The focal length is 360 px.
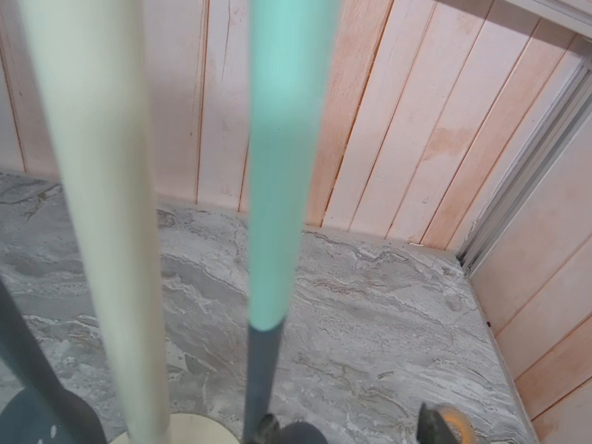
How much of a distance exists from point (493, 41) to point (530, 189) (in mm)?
217

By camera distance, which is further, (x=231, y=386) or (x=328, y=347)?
(x=328, y=347)

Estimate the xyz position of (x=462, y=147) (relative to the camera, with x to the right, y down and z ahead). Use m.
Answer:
(0.253, -0.106, 0.515)

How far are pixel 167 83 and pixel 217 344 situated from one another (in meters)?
0.31

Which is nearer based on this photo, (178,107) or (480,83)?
(480,83)

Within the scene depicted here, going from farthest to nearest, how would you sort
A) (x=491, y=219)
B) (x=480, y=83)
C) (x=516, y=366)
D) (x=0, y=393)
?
(x=491, y=219) > (x=516, y=366) > (x=480, y=83) > (x=0, y=393)

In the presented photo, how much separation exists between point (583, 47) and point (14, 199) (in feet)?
2.50

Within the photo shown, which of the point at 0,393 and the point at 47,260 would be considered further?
the point at 47,260

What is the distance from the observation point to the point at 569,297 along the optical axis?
0.44m

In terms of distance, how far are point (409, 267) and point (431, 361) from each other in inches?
6.32

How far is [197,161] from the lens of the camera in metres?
0.56

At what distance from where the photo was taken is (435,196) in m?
0.57

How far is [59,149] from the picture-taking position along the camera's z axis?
0.277 ft

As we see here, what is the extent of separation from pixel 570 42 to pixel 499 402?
1.469ft

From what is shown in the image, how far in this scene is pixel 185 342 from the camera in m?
0.42

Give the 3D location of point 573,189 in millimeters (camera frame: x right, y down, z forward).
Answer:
(391, -44, 451)

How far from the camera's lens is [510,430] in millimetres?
401

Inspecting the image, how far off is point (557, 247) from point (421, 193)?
0.697 feet

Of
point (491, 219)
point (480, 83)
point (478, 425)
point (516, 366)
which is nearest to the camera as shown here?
point (478, 425)

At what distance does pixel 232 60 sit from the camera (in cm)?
47.8

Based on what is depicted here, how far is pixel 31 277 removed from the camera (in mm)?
450

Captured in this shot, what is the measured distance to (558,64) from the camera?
436mm

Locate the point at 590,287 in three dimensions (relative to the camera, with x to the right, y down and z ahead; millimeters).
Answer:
(380, 79, 409)
